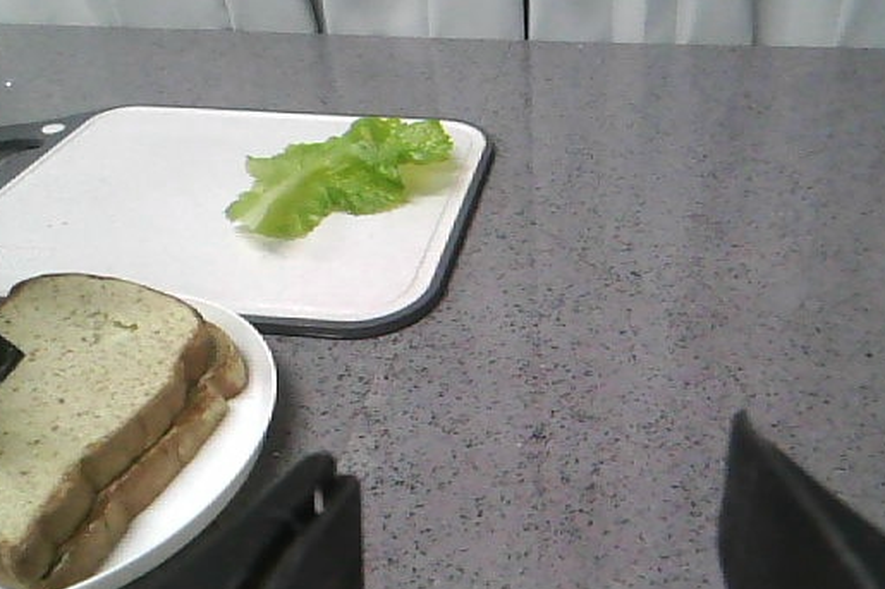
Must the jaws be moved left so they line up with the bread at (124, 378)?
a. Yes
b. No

a

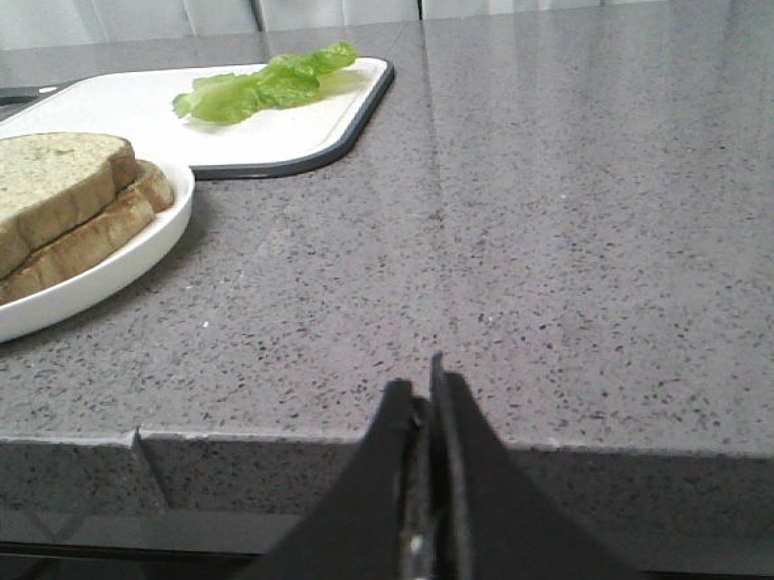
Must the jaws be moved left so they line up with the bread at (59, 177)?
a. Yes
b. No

a

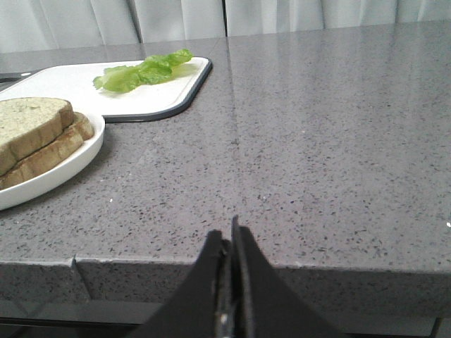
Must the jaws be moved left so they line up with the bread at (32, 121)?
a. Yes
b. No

a

